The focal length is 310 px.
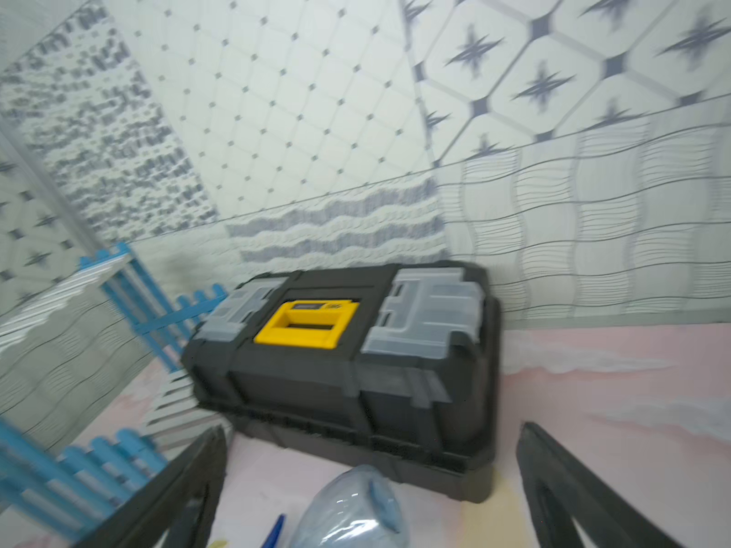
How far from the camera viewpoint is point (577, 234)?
1.398 feet

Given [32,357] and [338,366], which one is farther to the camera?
[32,357]

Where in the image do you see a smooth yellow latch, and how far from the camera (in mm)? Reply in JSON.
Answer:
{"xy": [306, 322], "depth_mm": 386}

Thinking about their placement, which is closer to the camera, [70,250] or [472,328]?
[472,328]

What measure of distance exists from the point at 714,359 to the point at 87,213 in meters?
1.135

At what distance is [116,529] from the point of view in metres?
0.061

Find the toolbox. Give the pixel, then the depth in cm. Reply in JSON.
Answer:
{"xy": [351, 394], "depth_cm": 27.1}

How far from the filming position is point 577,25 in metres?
0.316

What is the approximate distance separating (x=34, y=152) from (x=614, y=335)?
1.116m

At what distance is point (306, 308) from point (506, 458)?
0.289m

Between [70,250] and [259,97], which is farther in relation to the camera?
[70,250]

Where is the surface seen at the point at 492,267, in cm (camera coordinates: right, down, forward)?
(20.2, -1.0, 48.7)

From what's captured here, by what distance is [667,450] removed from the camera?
0.316 metres

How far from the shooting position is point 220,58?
431 millimetres

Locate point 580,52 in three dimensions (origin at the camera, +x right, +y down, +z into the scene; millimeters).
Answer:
(234, -225, 327)

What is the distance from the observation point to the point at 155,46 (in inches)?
17.70

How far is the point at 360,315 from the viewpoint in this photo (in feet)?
1.145

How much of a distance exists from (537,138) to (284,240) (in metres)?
0.430

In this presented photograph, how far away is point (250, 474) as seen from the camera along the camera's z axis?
43.3 cm
